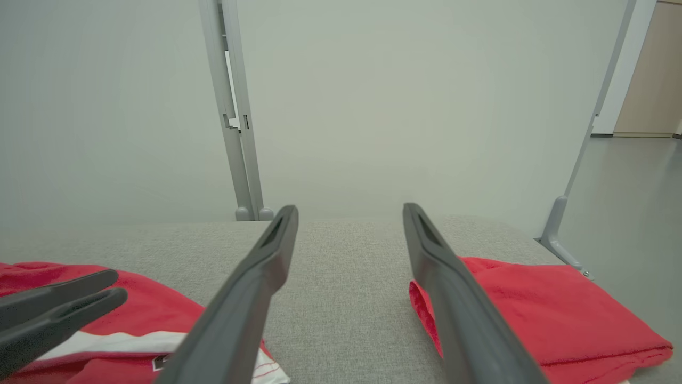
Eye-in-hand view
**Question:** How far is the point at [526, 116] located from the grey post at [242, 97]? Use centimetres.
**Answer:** about 75.6 cm

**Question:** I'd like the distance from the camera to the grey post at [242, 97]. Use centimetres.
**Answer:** about 63.9 cm

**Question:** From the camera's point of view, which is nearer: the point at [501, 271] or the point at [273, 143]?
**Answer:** the point at [501, 271]

